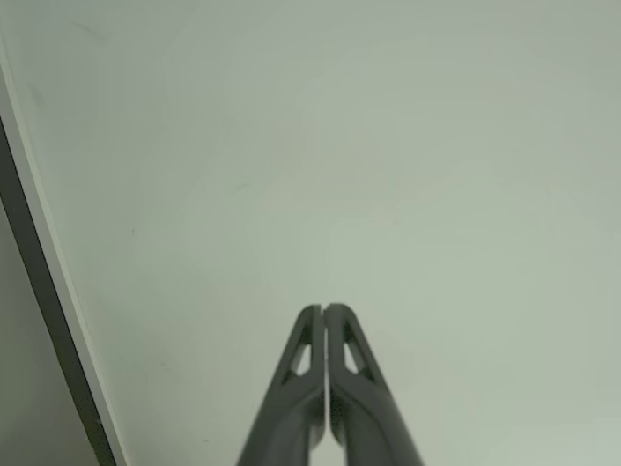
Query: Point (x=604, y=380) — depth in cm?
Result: Around 75.9 cm.
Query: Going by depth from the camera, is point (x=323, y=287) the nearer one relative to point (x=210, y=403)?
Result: yes
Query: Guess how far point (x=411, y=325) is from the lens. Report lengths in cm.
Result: That's 73.6 cm.
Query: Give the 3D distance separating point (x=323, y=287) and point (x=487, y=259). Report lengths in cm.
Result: My estimate is 26.8 cm.
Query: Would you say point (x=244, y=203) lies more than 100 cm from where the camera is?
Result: no
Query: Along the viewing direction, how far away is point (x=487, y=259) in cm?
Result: Roughly 68.3 cm.
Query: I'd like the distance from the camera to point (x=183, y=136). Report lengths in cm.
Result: 62.9 cm from the camera.
